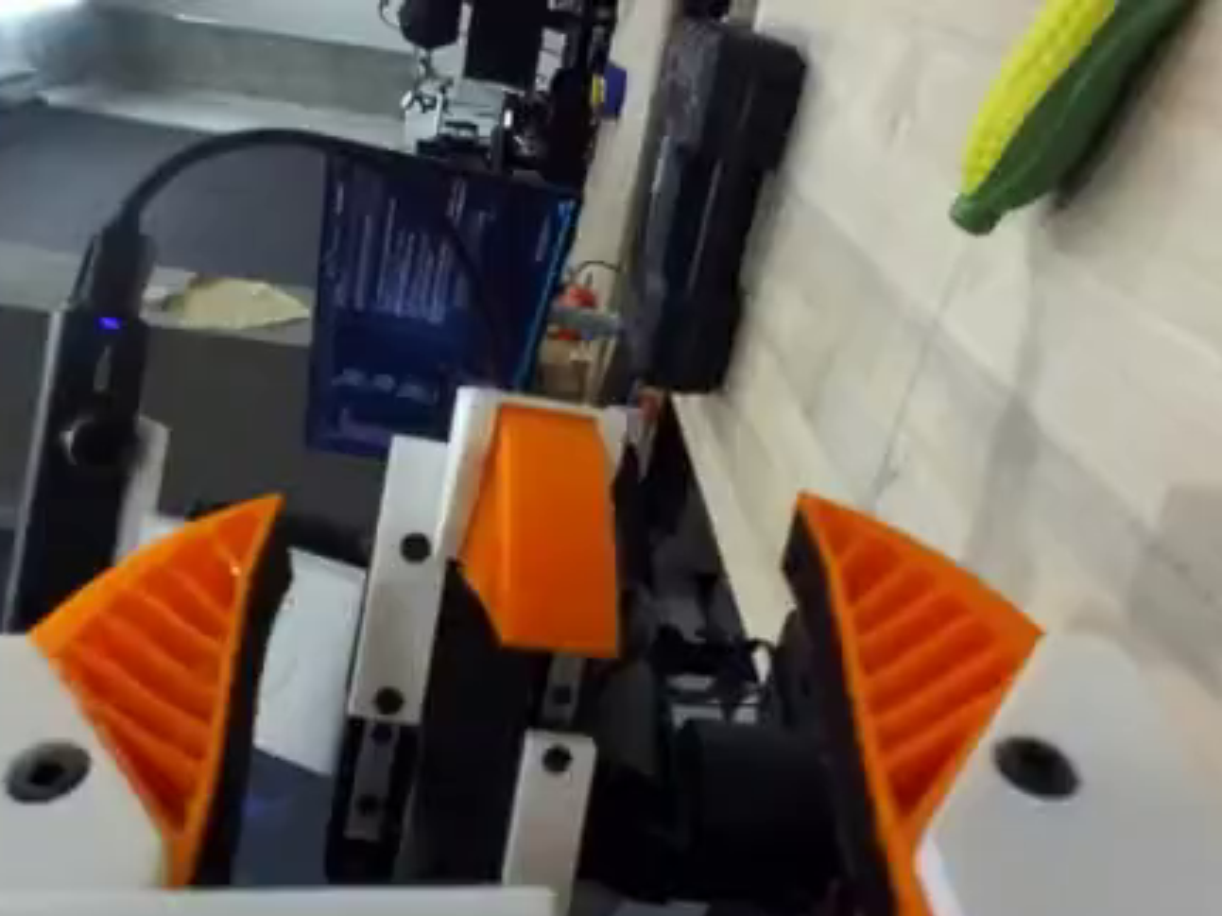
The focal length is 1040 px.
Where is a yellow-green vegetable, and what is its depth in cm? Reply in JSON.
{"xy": [1070, 83], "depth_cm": 28.6}
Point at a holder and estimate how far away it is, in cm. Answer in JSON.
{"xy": [404, 579], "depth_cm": 25.0}
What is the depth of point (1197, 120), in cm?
25.9
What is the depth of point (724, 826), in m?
0.369
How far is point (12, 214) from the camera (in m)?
2.970
